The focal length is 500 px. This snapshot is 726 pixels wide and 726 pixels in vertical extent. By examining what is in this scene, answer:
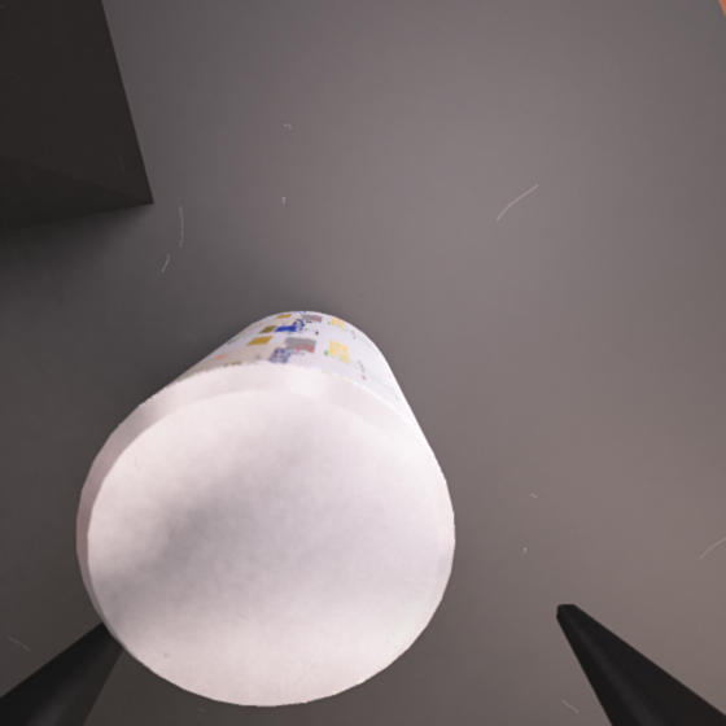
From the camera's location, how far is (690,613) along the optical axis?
0.233m

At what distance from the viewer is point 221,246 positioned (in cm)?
18.9

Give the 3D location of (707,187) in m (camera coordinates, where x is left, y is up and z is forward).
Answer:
(-0.134, 0.068, 0.195)

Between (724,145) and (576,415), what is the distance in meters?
0.117

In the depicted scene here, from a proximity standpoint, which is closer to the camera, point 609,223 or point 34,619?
point 609,223

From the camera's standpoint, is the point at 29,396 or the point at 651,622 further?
the point at 651,622

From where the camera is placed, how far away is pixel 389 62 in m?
0.180

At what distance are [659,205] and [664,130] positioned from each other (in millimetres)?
27

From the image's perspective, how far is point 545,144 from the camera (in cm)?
18.8

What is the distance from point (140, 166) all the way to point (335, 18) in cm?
8.6

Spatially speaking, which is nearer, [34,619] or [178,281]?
[178,281]

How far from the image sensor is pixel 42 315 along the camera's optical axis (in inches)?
7.51

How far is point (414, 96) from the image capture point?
183 millimetres

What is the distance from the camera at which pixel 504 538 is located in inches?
8.65

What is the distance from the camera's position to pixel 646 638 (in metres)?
0.234

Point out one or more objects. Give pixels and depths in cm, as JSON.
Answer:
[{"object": "can", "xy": [269, 519], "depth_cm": 9.3}]

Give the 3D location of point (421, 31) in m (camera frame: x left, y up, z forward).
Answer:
(-0.021, 0.118, 0.178)

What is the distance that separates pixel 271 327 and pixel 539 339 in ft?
0.373
